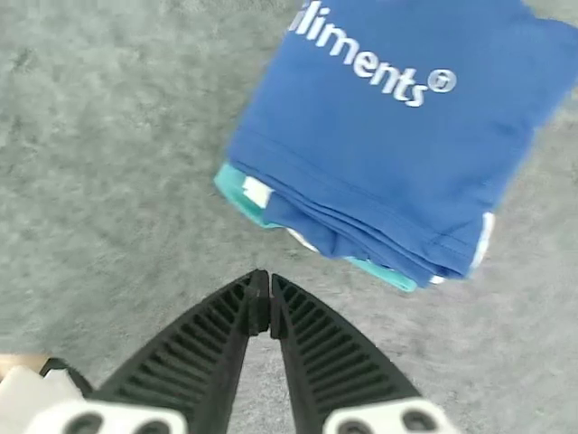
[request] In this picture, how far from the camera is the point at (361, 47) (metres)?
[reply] 0.222
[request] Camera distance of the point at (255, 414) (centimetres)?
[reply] 30.3
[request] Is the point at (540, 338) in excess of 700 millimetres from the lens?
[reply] No
